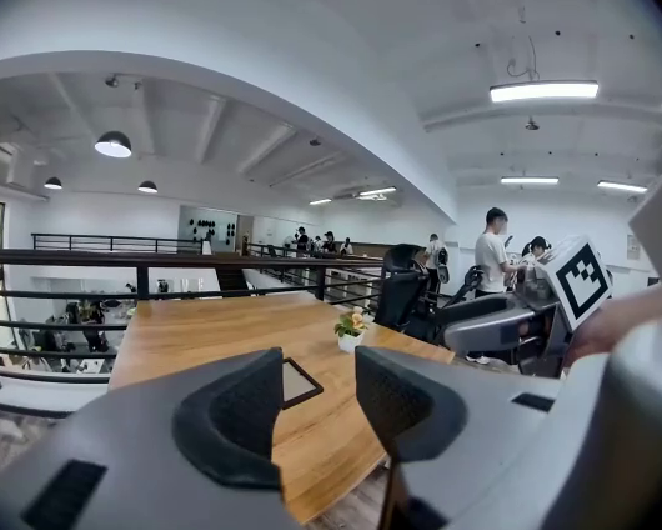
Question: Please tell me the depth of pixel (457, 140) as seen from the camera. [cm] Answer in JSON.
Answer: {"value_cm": 283.1}

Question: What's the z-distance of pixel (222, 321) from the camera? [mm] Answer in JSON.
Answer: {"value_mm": 673}

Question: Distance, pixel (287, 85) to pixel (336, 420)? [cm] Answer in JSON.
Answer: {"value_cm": 181.8}

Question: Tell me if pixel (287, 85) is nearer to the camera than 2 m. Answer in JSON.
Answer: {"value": true}

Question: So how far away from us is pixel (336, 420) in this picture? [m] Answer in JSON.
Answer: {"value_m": 0.326}

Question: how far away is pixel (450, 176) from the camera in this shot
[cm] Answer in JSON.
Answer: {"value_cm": 393.7}

